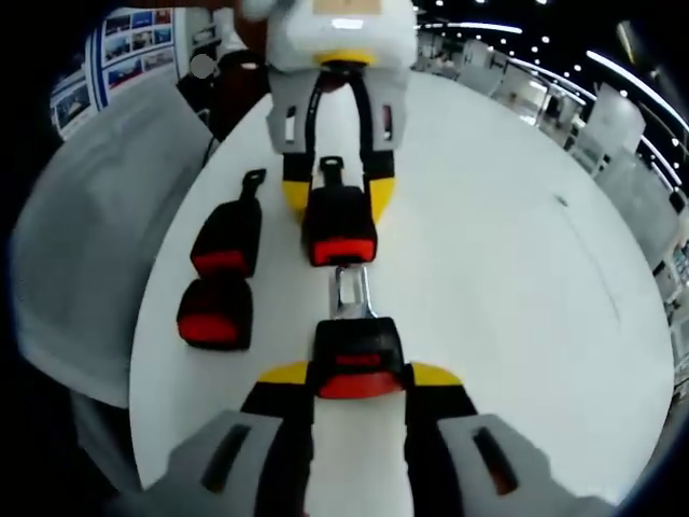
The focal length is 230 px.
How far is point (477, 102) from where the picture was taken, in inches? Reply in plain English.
Its depth is about 27.5 in.

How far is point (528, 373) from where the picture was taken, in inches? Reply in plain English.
Its depth is about 4.9 in.

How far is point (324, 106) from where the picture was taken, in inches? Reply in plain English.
Its depth is about 16.6 in.

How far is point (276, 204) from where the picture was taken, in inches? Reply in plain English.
Its depth is about 8.5 in.

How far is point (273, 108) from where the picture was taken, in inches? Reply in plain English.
Its depth is about 4.6 in.

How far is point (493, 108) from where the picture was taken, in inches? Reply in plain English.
Its depth is about 27.9 in.

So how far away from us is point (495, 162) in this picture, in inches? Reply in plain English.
It's 12.5 in away.

